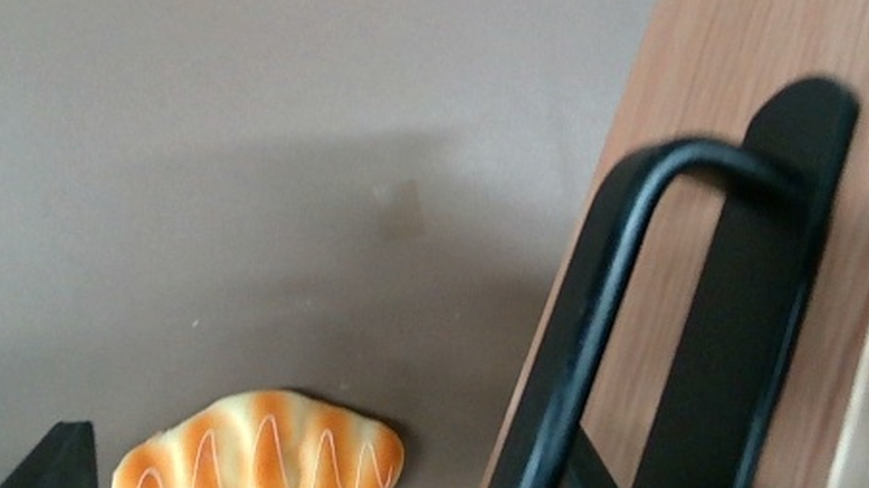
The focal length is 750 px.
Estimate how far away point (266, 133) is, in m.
0.385
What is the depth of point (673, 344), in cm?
15.9
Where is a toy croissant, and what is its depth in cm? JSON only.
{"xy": [258, 460], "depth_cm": 33.4}
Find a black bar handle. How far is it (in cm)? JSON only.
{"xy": [591, 339], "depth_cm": 11.6}
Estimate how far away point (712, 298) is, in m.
0.152
